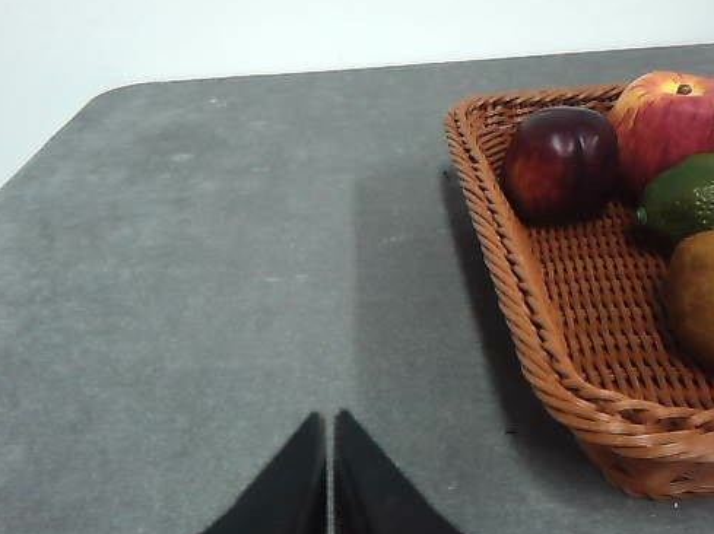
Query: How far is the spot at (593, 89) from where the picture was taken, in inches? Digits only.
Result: 16.7
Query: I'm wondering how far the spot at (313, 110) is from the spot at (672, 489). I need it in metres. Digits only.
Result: 0.470
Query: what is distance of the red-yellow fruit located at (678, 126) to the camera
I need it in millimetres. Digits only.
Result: 356
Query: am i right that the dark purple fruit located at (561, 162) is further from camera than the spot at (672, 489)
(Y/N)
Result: Y
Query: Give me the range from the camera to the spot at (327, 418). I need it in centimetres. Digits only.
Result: 28.3
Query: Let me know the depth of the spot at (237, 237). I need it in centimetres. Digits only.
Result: 41.9
